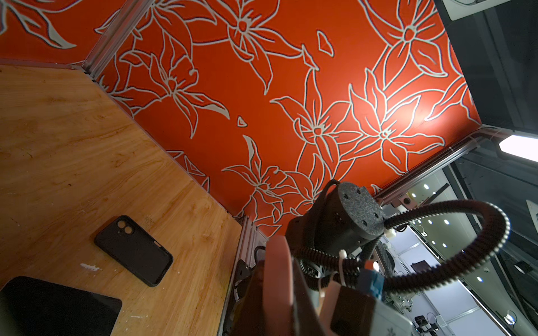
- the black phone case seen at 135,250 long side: 6.0 inches
